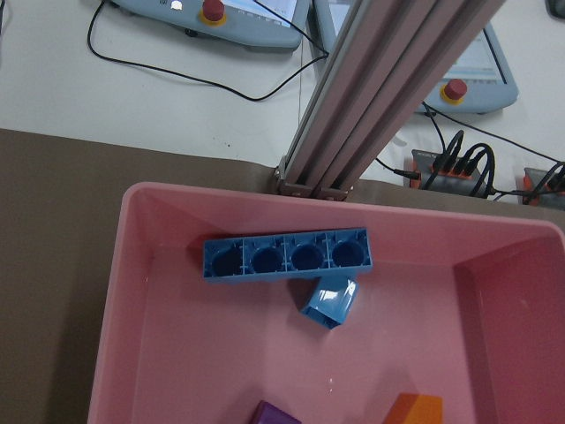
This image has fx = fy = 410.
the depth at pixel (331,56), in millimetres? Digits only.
258
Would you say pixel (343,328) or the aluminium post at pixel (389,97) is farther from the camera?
pixel (343,328)
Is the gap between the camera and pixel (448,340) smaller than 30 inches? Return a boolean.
true
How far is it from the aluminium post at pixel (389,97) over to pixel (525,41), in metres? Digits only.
0.650
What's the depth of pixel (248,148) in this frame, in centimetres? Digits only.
53.0
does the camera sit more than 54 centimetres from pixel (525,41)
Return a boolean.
true
